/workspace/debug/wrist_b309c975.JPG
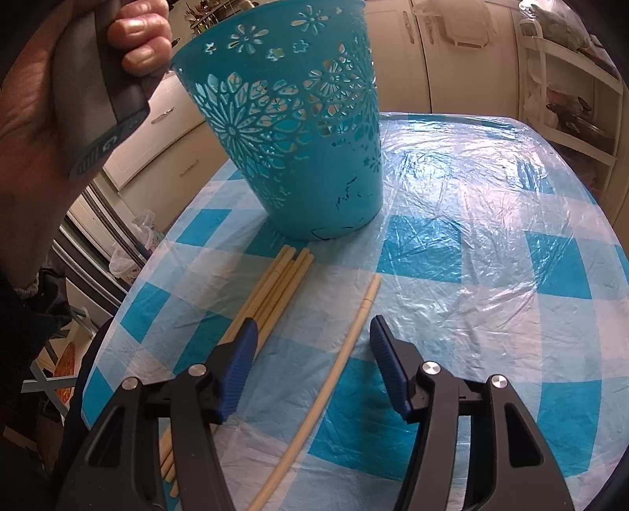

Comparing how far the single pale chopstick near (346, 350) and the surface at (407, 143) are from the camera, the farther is the surface at (407, 143).
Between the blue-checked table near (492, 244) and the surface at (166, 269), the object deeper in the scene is the surface at (166, 269).
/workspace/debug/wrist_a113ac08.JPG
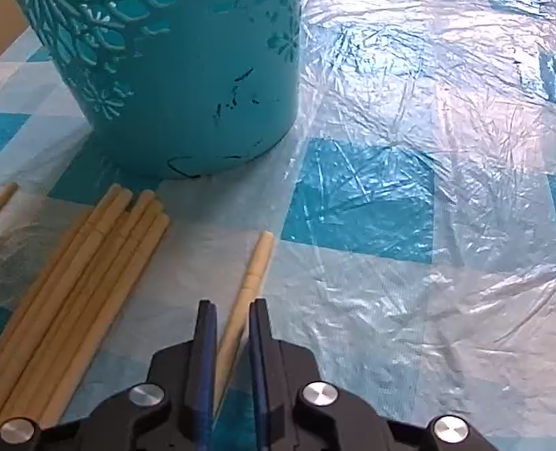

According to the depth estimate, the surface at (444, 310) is thirteen centimetres from the camera.
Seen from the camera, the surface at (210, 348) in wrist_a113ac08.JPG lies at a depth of ten centimetres.
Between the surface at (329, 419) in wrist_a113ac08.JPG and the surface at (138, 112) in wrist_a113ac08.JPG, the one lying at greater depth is the surface at (138, 112) in wrist_a113ac08.JPG.
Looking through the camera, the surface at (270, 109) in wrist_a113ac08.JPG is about sixteen centimetres away.
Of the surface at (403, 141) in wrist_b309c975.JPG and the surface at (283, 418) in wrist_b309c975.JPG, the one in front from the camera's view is the surface at (283, 418) in wrist_b309c975.JPG.
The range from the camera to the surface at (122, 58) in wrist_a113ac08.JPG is twelve centimetres.
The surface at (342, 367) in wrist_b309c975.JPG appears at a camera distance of twelve centimetres.
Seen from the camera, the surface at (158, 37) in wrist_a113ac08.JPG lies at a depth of eleven centimetres.
